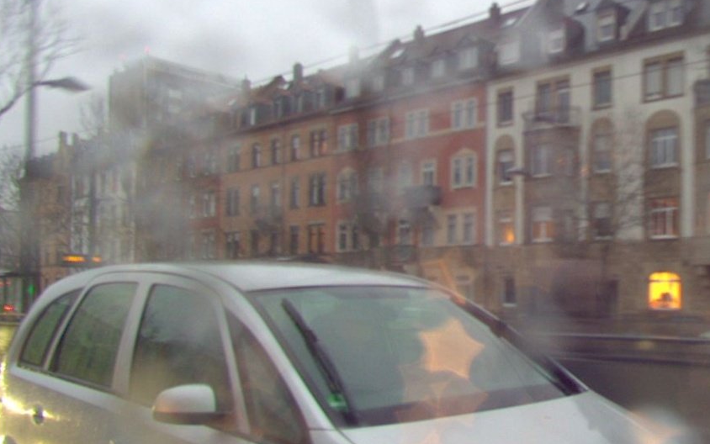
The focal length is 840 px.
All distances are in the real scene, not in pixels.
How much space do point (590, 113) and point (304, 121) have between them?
85.3ft

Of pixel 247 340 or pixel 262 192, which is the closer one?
pixel 247 340

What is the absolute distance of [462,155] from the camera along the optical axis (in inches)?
2042

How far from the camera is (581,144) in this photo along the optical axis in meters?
44.6

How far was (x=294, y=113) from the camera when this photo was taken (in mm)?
66624

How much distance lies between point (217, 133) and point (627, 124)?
20408 mm

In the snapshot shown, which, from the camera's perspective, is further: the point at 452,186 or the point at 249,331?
the point at 452,186

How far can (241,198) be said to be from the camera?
71.4 metres

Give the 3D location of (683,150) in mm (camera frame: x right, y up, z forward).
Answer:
(16159, 3486, 39591)

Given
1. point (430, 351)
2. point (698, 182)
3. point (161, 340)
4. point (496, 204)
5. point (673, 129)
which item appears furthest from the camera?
point (496, 204)

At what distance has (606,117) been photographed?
43.6 m

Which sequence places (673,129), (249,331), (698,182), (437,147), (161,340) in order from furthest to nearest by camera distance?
(437,147), (673,129), (698,182), (249,331), (161,340)

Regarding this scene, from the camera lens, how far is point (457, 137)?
171 feet

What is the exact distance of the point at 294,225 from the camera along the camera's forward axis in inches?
2569

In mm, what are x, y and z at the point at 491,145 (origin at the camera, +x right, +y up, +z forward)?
(8213, 4479, 49883)

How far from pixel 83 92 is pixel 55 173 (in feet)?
104

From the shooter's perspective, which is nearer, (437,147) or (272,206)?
(437,147)

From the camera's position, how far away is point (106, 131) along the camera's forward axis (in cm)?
3798

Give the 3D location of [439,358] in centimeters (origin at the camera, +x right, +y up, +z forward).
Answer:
(43, -68, 425)

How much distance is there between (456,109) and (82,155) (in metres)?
23.7

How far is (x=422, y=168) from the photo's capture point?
2152 inches

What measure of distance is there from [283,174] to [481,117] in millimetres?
20891

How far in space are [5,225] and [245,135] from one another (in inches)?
1089
